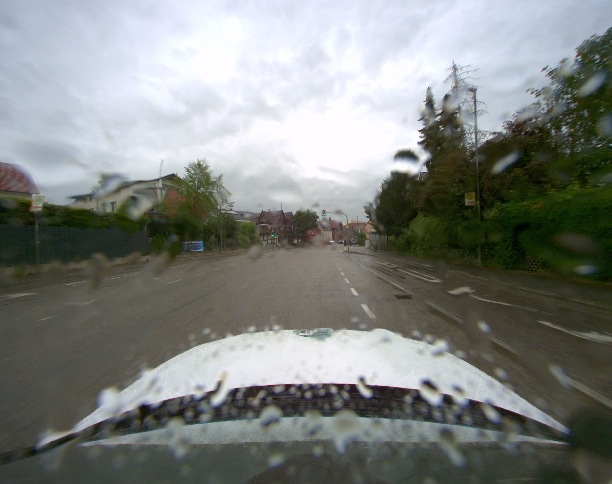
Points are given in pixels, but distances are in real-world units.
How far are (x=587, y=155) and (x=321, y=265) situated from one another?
490 inches

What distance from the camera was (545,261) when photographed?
7933 mm

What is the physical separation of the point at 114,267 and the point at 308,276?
1029cm

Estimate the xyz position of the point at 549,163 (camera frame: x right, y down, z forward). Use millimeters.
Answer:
(11517, -3646, 11013)

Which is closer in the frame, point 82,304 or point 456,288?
point 82,304

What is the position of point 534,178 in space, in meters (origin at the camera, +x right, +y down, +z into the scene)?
(9.59, -2.62, 9.78)

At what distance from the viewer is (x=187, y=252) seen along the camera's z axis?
20.6m

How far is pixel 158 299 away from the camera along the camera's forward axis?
639 cm

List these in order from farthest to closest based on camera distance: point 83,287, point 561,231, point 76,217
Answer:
point 76,217 > point 83,287 > point 561,231

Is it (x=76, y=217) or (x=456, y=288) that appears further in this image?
(x=76, y=217)

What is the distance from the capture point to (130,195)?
29.8m

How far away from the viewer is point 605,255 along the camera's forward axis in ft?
20.1

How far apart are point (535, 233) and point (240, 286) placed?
10287mm

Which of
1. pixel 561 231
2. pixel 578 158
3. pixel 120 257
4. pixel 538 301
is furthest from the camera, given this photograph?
pixel 120 257

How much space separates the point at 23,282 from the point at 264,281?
8.11 meters

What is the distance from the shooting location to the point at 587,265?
6617 millimetres

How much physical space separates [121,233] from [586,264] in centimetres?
2084

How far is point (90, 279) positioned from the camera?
30.8ft

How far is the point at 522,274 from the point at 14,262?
63.0 ft

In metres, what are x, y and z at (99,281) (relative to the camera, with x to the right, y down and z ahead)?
(-7.70, 1.46, 8.87)

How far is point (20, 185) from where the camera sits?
1087 inches

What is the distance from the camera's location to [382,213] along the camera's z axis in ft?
71.8
